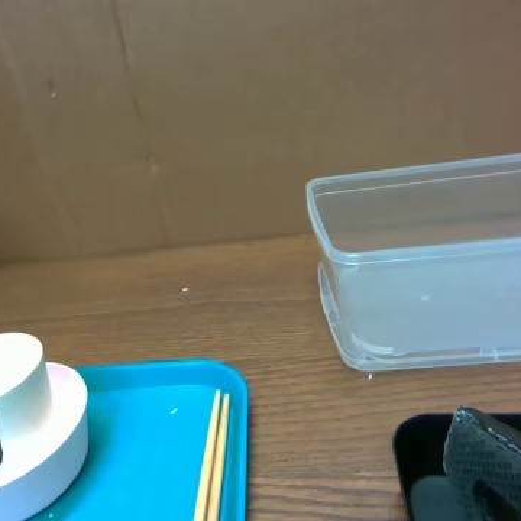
Question: Give the end-effector-frame move to the teal tray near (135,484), all three parts. Answer in inches.
Answer: 2.2 left, 7.5 down and 5.7 forward

